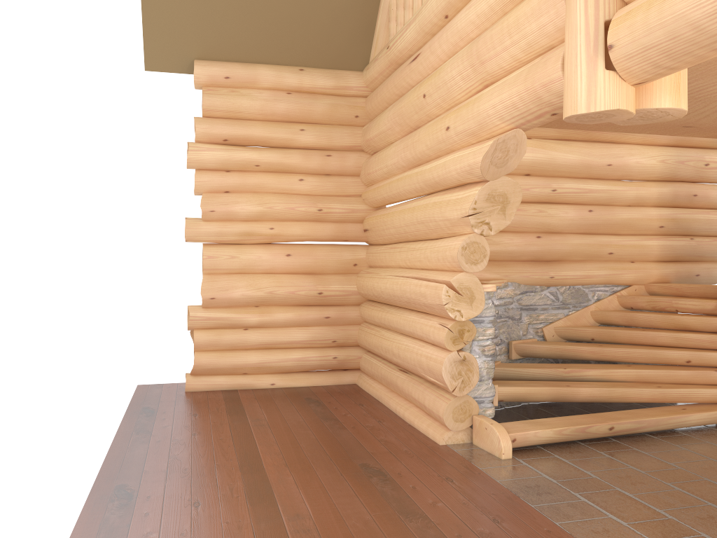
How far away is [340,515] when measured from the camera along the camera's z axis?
421 centimetres

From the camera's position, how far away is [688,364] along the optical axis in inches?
268

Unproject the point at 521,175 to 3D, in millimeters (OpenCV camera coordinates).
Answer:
(1944, -1116, 7415)

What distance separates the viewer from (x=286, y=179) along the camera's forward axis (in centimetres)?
847

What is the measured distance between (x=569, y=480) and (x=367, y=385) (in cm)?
368

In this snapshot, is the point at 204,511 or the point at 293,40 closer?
the point at 204,511

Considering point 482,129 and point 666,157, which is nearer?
point 482,129

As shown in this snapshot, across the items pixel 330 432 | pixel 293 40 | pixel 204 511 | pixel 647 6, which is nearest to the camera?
pixel 647 6

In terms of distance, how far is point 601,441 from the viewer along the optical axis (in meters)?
5.95

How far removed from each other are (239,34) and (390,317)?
13.7 ft

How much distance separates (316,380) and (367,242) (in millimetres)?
2089

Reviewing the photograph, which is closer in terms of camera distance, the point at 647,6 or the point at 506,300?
the point at 647,6

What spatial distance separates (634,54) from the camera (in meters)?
3.36

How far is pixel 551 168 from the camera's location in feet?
24.3

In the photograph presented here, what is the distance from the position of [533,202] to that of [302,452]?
405cm

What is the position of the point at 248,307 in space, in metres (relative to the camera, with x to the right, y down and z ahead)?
(-1.49, 0.53, 8.44)

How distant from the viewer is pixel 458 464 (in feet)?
17.4

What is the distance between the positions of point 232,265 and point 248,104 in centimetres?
216

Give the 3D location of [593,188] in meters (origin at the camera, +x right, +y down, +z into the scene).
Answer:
(2.86, -0.98, 7.55)

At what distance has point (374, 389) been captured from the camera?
26.0 feet

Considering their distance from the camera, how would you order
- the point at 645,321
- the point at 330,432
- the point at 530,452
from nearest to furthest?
the point at 530,452
the point at 330,432
the point at 645,321

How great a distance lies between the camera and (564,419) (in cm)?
599

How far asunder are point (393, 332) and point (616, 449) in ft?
9.39
